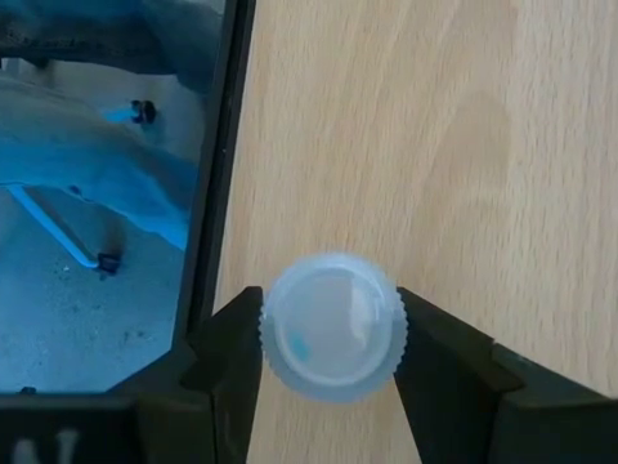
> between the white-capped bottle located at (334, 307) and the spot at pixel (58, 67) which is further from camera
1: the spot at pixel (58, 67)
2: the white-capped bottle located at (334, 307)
1
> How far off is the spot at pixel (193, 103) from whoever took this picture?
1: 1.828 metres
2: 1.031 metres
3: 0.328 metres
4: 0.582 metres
2
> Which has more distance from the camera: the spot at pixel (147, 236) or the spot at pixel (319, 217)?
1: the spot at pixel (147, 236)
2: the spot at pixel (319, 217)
1
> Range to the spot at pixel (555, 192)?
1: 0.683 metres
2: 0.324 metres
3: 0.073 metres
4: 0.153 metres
4
